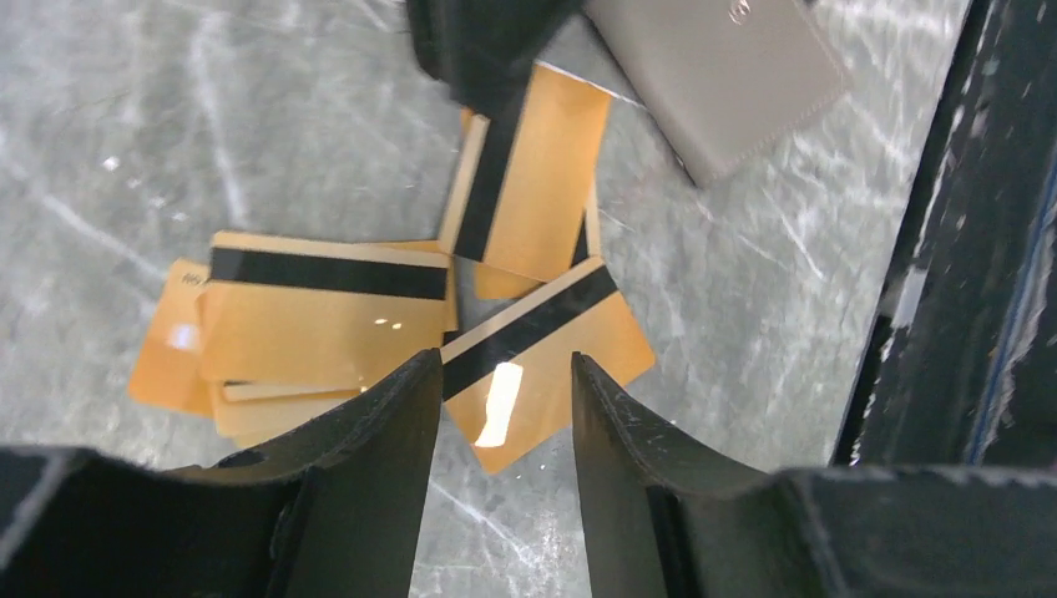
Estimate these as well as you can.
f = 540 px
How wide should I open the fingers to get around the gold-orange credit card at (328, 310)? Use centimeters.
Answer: My estimate is 5.4 cm.
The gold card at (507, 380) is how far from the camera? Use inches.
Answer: I'd say 8.5 in.
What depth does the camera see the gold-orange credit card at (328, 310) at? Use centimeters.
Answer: That's 20.0 cm.
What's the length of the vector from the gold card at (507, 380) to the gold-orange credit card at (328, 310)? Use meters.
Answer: Somewhere around 0.074 m.
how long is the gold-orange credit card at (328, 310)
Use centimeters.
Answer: 8.5 cm.
